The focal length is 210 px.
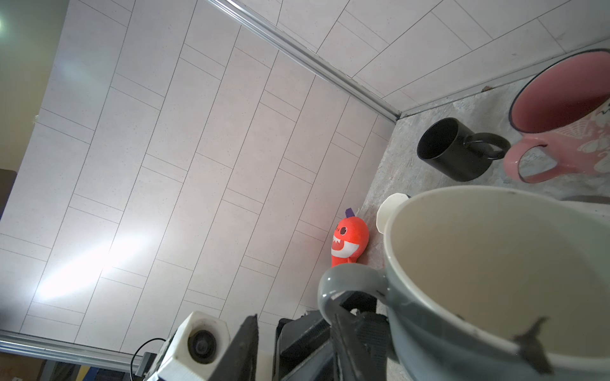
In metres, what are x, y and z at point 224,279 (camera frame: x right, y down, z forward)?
(-0.243, 0.248, 0.729)

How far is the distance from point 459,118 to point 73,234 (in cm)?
106.9

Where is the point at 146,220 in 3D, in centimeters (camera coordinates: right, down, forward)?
(-45.8, 5.3, 65.7)

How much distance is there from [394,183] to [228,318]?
687 millimetres

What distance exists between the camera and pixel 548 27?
1.093 ft

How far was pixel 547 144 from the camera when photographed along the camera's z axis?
251 millimetres

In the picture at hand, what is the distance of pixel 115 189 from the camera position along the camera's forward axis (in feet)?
2.06

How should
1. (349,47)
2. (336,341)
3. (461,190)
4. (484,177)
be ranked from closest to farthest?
(336,341) → (461,190) → (484,177) → (349,47)

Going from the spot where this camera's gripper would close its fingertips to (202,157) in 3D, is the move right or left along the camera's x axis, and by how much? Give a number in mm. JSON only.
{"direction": "left", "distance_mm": 292}

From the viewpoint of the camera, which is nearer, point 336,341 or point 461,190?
point 336,341

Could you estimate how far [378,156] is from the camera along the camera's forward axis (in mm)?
784

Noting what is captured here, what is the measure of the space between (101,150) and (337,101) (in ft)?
2.39

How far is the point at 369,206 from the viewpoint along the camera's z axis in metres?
0.69

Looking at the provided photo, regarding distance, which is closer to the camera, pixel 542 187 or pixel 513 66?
pixel 542 187

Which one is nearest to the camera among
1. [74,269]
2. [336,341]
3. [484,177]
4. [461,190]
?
[336,341]

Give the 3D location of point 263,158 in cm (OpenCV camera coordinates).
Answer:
(-10.8, -13.2, 70.6)

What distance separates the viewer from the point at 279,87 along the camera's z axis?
0.69m

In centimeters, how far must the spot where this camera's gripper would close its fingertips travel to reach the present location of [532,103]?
38.8

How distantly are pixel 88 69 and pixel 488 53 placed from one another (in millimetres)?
953

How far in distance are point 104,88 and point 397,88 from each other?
0.83m

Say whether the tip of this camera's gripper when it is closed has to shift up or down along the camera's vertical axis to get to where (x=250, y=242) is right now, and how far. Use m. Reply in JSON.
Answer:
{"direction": "down", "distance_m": 0.078}

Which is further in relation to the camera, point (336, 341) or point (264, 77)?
point (264, 77)

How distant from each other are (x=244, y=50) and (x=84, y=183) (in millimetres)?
591

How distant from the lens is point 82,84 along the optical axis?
22.83 inches

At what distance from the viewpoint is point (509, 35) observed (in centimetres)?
37.0

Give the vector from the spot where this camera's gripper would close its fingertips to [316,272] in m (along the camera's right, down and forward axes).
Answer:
(0.077, 0.194, 0.697)

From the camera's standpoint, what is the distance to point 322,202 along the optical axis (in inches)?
30.09
